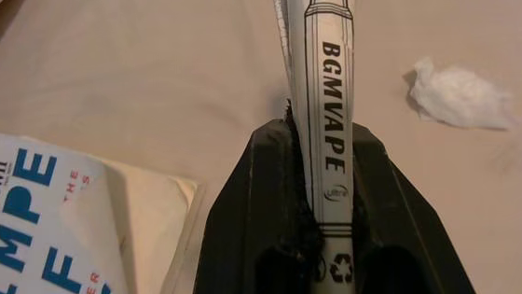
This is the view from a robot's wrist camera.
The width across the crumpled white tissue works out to 4.2 cm.
